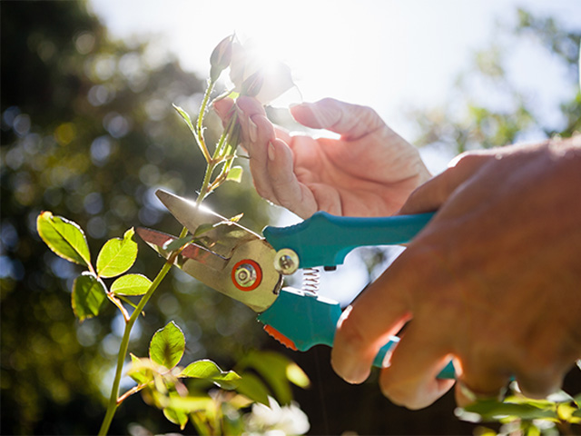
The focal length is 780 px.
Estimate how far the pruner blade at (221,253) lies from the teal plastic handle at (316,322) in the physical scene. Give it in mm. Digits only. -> 78
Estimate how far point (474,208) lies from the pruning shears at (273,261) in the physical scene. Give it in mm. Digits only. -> 170
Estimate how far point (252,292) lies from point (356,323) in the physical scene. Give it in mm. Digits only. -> 147
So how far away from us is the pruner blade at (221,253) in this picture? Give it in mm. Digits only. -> 477
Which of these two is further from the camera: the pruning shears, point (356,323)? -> pruning shears
